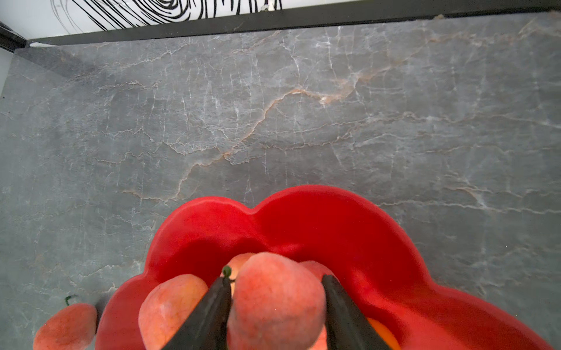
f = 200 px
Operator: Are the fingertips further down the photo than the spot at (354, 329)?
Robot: No.
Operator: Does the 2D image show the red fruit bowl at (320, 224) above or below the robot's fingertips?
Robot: In the 2D image, the red fruit bowl at (320, 224) is above the robot's fingertips.
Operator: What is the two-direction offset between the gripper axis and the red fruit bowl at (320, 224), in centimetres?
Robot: Jog 2.7 cm to the right and 1.5 cm up.
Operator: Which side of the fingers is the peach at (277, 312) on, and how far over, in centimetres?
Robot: 0.2 cm to the right, more or less.
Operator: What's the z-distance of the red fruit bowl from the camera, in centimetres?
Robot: It's 10.9 cm away.
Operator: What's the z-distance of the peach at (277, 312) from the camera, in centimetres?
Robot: It's roughly 7.0 cm from the lens.
